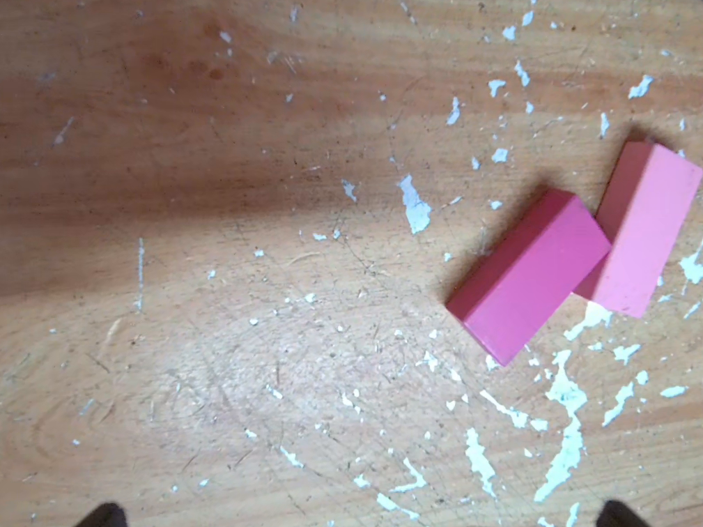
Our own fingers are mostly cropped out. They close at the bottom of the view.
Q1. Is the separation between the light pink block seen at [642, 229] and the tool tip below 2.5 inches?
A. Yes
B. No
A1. B. No

